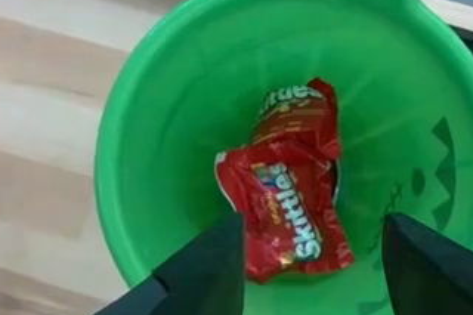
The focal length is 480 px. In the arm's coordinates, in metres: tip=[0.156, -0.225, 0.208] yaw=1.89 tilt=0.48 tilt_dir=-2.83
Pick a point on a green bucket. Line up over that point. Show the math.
Green bucket: at (182, 104)
Spot straight below the gripper: (300, 224)
Error right in the image ≈ -0.060 m
Error up in the image ≈ 0.060 m
Image right, in the arm's axes = (cos(yaw), sin(yaw)) = (cos(1.89), sin(1.89)) = (-0.314, 0.949)
Image up, in the arm's axes = (-sin(yaw), cos(yaw)) = (-0.949, -0.314)
Move = error right × image right + error up × image up = -0.060 × (-0.314, 0.949) + 0.060 × (-0.949, -0.314) = (-0.038, -0.076) m
Target = tip + move = (0.156, -0.225) + (-0.038, -0.076) = (0.118, -0.301) m
Distance to move = √((-0.038)² + (-0.076)²) = 0.085 m
Lined up before the move (within 0.02 m)? 0.085 ≥ 0.02, so no
